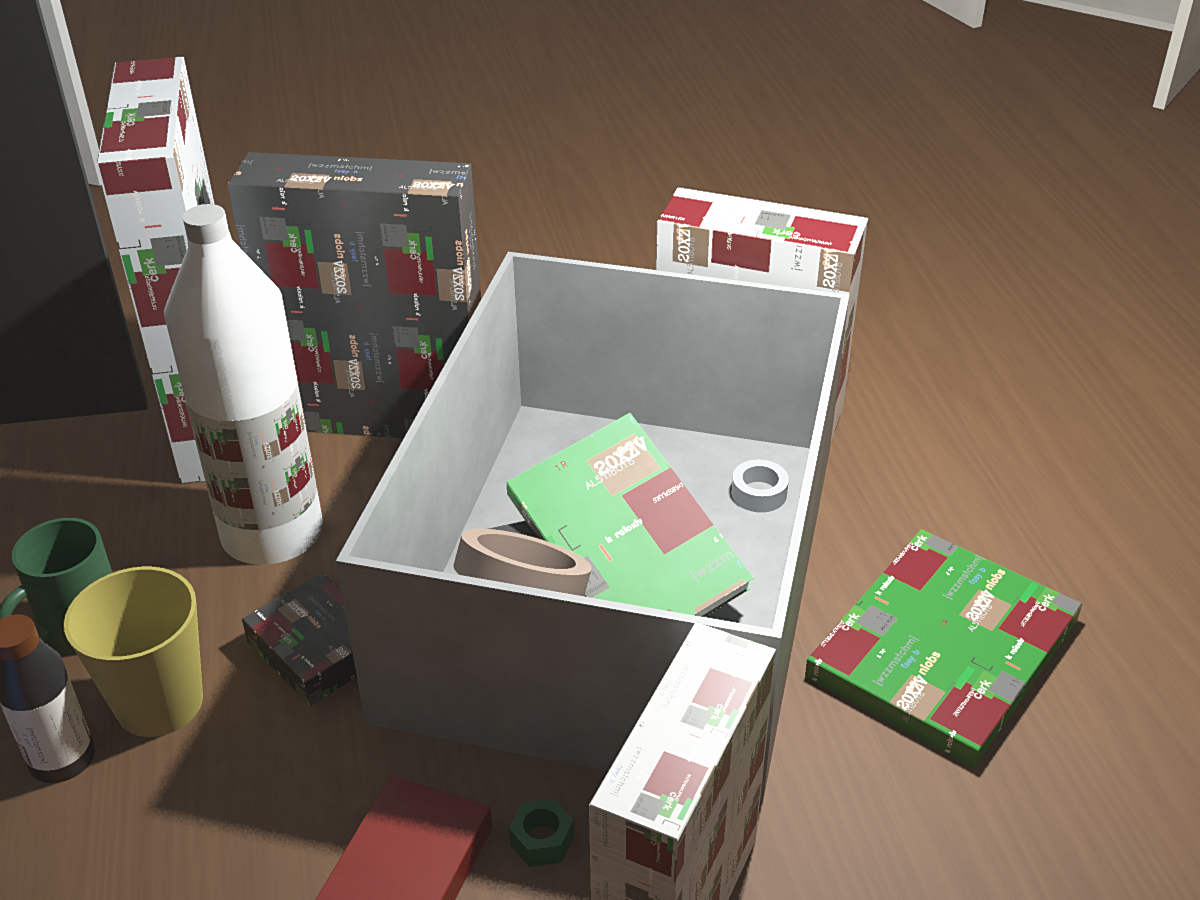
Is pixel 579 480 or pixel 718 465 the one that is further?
pixel 718 465

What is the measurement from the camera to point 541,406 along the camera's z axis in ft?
4.381

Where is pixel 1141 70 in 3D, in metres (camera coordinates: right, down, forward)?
(0.733, -0.514, 1.900)

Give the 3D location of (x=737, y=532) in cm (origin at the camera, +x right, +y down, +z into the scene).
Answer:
(11.8, 7.1, 120.3)

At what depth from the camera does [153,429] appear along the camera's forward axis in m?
1.323

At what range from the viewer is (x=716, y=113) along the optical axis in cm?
181.3

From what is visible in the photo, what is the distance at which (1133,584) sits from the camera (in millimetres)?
1156

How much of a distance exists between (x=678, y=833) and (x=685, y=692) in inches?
3.81

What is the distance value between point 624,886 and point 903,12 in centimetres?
160.4

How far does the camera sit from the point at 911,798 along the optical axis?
995 millimetres

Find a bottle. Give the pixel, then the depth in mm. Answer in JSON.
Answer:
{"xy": [242, 396], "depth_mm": 1070}

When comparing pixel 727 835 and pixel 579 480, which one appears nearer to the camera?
pixel 727 835

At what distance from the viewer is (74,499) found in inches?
49.12

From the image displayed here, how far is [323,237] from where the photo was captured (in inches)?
46.31

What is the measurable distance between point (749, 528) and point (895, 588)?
0.467ft

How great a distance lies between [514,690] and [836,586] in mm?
313

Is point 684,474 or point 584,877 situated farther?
point 684,474

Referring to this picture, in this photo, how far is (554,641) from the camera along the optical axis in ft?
3.084
